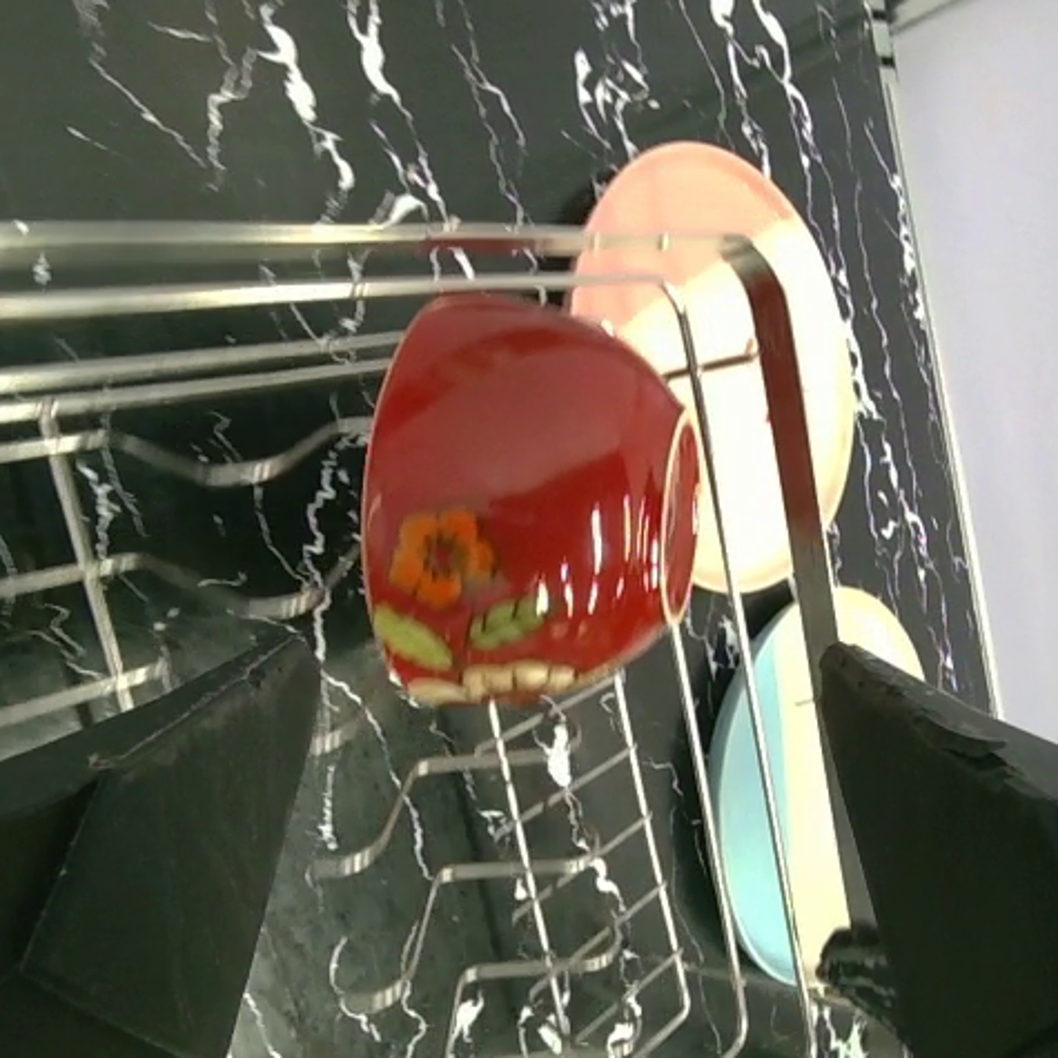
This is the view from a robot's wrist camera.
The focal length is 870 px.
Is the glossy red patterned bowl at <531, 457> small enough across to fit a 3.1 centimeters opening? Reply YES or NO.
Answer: NO
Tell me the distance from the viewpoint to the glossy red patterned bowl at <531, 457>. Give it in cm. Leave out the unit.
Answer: 18.1
